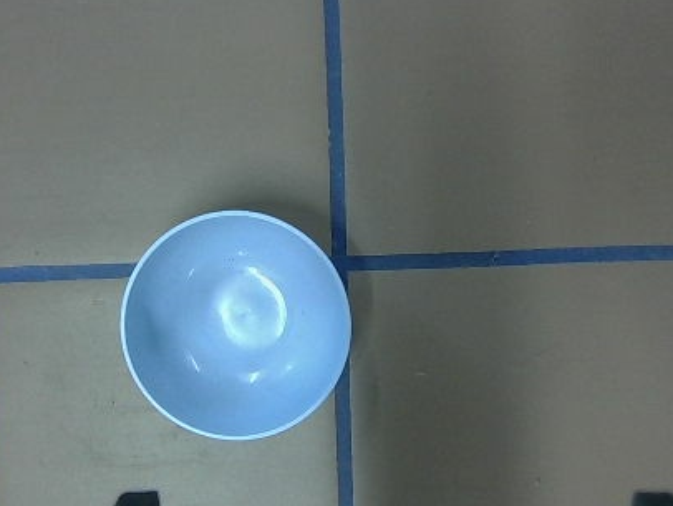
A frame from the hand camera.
Taking 80 cm as the threshold, is the surface at <619, 448> beyond it from the camera?
=> no
Tell me how far into the scene the surface at <375, 360> sits, measured from the camera. Give it in cm. A rough figure will do.
=> approximately 51 cm
What's the depth of the surface at <244, 208> in this frame, in cm? A rough figure will do.
=> approximately 51 cm
What's the range from the camera to the surface at <655, 90>, in cm? A rough figure will do.
=> approximately 50 cm
Camera distance of the surface at <617, 476>, in cm? A rough figure will do.
=> approximately 52 cm
